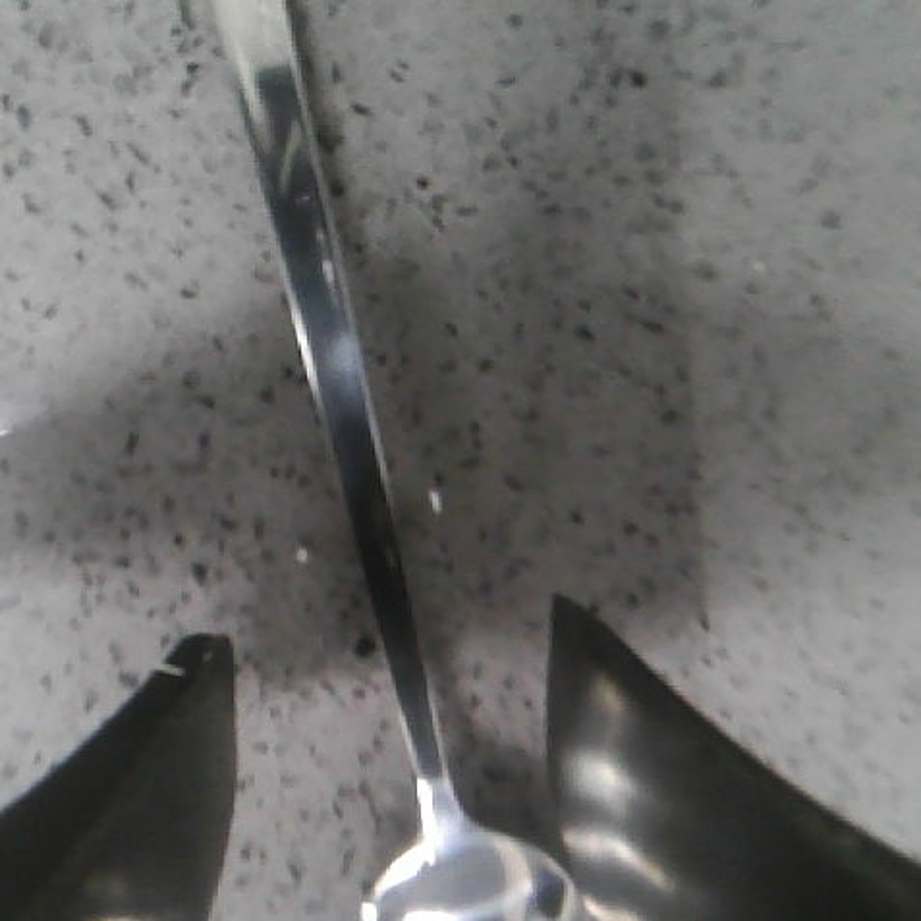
To bring the tool in line with the spoon at (x=466, y=877), nudge it right.
In the tool frame, the up-or-down offset from the tool line to the spoon at (x=466, y=877) is 4.3 centimeters down.
